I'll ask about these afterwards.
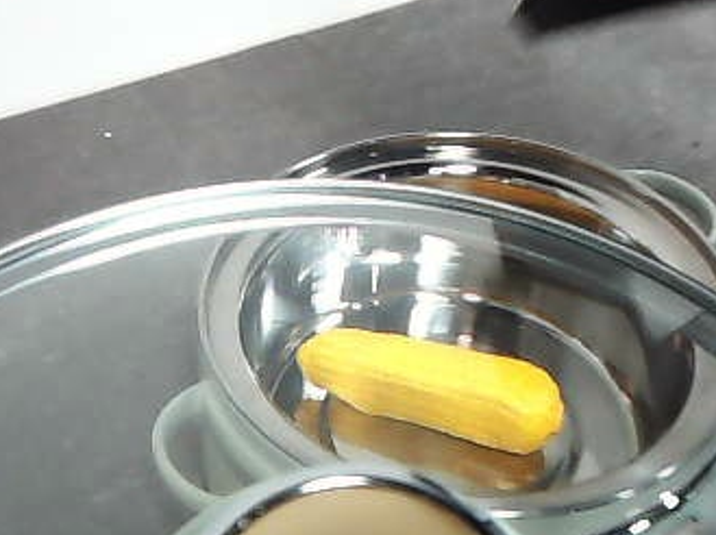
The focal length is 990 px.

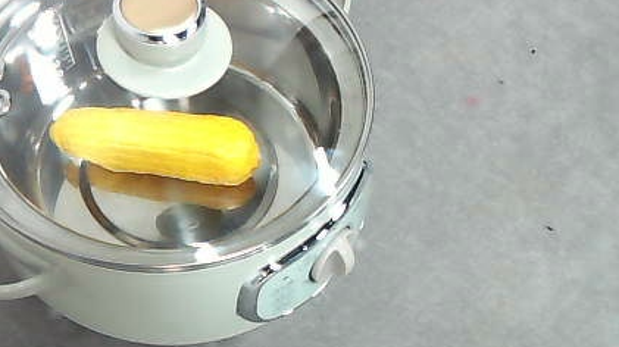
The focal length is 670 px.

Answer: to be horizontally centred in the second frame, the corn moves right.
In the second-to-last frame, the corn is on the right.
